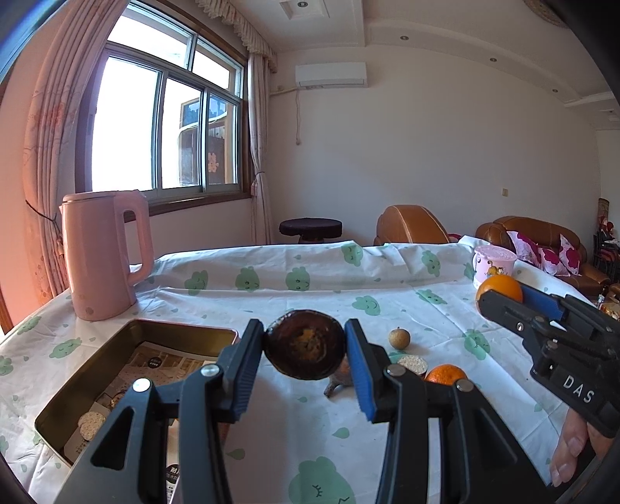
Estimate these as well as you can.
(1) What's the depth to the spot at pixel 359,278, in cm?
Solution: 43.4 centimeters.
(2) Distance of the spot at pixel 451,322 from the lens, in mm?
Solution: 298 millimeters.
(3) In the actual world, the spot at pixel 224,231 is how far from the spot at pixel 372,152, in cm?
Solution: 171.3 centimeters.
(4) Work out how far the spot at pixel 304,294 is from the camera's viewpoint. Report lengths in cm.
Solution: 41.1 centimeters.
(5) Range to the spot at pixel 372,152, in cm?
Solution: 224.9 centimeters.
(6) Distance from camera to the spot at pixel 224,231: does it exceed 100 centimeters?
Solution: Yes.
